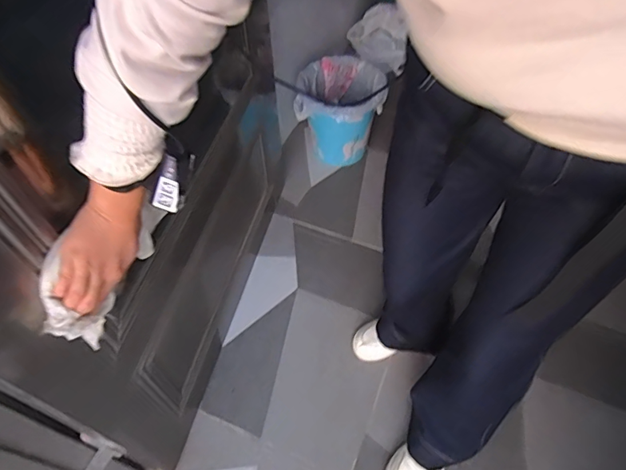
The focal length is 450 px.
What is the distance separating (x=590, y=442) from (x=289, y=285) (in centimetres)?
84.8

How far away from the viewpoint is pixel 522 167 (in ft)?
1.387

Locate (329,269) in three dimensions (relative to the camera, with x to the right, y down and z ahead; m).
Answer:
(0.047, 0.099, 1.286)

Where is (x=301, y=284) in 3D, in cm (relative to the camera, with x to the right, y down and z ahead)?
(-3.3, 13.8, 126.7)

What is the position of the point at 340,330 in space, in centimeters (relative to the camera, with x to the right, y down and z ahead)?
(7.1, 25.0, 117.6)

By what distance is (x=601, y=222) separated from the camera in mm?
469

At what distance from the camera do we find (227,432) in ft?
3.457

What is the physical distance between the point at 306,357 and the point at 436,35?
100.0 centimetres

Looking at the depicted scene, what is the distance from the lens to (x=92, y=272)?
497 millimetres

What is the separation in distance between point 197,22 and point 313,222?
110.5 cm

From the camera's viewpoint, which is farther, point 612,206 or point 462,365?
point 462,365

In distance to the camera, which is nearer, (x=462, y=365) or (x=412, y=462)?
(x=462, y=365)

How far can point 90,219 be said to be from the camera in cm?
48.9

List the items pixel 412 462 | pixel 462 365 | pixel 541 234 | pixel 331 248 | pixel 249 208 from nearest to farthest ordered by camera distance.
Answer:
pixel 541 234, pixel 462 365, pixel 412 462, pixel 249 208, pixel 331 248

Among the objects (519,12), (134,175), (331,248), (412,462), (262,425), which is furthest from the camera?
(331,248)

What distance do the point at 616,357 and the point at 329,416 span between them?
0.783 m

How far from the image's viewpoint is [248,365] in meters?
1.147

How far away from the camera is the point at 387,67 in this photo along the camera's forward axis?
1.838 meters

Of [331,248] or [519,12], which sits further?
[331,248]

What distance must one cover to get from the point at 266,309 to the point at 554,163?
0.938m

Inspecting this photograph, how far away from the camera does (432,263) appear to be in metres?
0.667

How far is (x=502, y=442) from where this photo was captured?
1044 mm

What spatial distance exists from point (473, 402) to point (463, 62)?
652 mm
